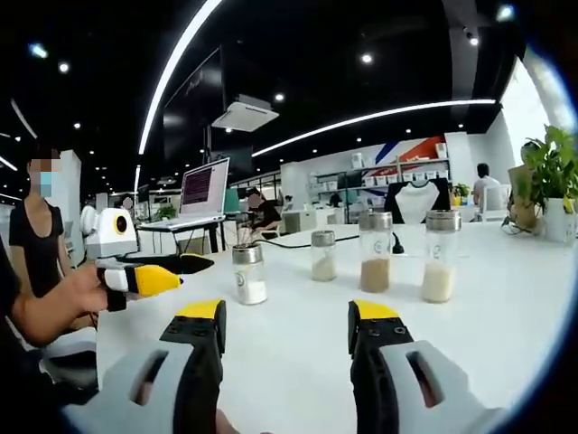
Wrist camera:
The surface at (381, 75) sits 2.2 m from the camera.
The z-distance from the camera to the surface at (441, 165) is 3.4 m.
When the surface at (358, 80) and the surface at (195, 110) are compared by camera distance, the farther is the surface at (358, 80).
The surface at (222, 118) lies at roughly 2.9 m from the camera.
